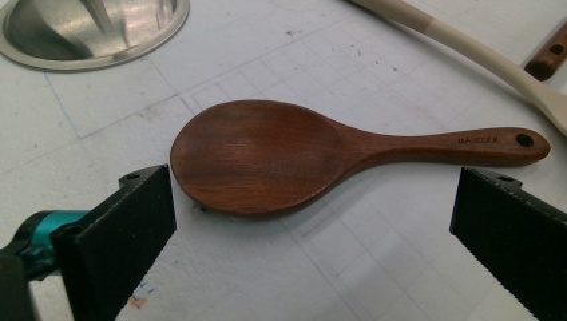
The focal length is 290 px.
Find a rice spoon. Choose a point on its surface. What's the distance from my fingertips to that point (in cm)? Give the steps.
Where the fingertips would meet: at (308, 179), depth ≈ 11.4 cm
Rice spoon: at (321, 155), depth ≈ 15.7 cm
Forward = object depth - fingertip depth = 15.7 - 11.4 = 4.3 cm
Right of the fingertips ≈ 1.1 cm
Down from the fingertips ≈ -1.0 cm
Distance = sqrt(forward^2 + right^2 + down^2) = sqrt(4.3^2 + 1.1^2 + (-1.0)^2) = 4.5 cm
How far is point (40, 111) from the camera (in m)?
0.181
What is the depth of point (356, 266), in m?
0.138
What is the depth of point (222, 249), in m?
0.140
